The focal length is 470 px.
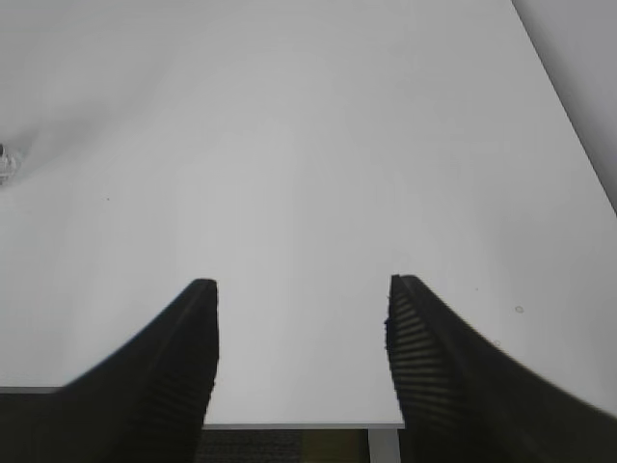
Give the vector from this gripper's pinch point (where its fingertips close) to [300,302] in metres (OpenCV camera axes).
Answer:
(-0.007, 0.046, 0.257)

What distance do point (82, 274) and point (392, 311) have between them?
1.101 feet

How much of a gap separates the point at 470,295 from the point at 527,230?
0.094 metres

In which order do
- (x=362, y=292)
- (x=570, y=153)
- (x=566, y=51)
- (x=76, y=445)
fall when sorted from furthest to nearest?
(x=566, y=51) > (x=570, y=153) > (x=362, y=292) > (x=76, y=445)

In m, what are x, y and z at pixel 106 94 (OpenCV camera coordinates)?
(-0.218, -0.128, 0.508)

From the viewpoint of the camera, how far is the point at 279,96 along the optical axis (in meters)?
0.524

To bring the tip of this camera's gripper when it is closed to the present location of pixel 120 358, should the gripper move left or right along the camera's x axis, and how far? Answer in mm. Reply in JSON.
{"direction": "left", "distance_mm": 32}

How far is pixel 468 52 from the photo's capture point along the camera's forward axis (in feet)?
1.934

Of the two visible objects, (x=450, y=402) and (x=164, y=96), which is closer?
(x=450, y=402)

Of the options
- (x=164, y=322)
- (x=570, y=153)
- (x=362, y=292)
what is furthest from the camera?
(x=570, y=153)

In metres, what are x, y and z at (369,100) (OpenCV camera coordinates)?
(0.065, -0.126, 0.528)

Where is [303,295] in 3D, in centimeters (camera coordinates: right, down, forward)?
(-0.6, 6.6, 38.2)

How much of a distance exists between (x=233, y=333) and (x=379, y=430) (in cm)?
13.4

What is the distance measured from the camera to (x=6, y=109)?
1.590 feet

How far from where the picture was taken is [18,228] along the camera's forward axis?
0.402 meters

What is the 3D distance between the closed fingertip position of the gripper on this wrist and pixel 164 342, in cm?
4.3

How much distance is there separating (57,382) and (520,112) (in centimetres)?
50.6

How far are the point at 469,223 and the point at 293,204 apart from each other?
0.534 feet

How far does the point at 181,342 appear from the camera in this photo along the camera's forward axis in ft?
0.294

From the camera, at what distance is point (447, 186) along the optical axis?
45.9 cm

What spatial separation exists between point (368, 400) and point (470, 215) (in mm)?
198

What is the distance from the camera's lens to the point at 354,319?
37.2 cm

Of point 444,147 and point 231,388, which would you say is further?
point 444,147

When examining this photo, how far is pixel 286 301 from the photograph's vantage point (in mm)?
378

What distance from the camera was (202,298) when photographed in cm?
10.4

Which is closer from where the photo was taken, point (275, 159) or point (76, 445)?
point (76, 445)

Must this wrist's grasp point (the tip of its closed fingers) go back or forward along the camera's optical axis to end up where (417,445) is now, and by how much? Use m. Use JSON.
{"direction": "back", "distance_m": 0.022}
